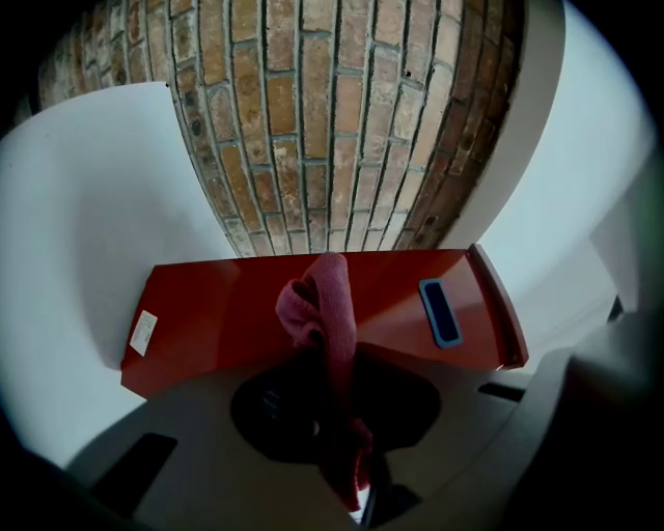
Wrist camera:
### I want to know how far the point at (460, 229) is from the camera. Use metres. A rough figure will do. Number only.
0.37

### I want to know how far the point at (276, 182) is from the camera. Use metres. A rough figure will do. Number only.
0.31

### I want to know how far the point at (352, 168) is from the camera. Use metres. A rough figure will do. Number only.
0.30

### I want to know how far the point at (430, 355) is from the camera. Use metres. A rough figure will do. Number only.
0.12

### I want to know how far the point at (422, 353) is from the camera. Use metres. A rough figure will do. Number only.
0.13

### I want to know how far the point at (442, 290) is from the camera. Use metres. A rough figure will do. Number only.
0.16

